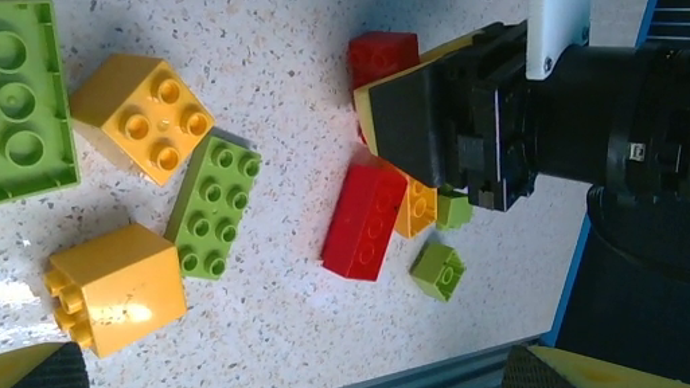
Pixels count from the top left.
If the green brick at (213, 208) drifted to the right in the image, would it gain clearance from the long red brick at (367, 220)?

no

One statement says the orange cube at (115, 287) is right of the image centre; another says it is left. Which should be accepted, the first or the second?

the second

Which half of the picture would contain the orange cube at (115, 287), left or right, after a flip that keeps the left and right edges where they are?

left

In a depth map from this camera where larger values mean farther, would the long red brick at (367, 220) have a larger value than the orange cube at (115, 287)?

yes

Would a gripper starting at the right edge of the image have less or more risk of hitting the green brick at (213, 208) than one at the left edge?

less

